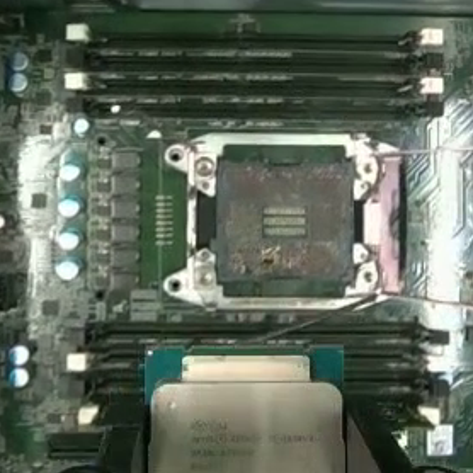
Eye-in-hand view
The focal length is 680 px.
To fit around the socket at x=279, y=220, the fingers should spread 3.5 inches.
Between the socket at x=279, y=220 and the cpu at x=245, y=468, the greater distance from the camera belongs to the socket.
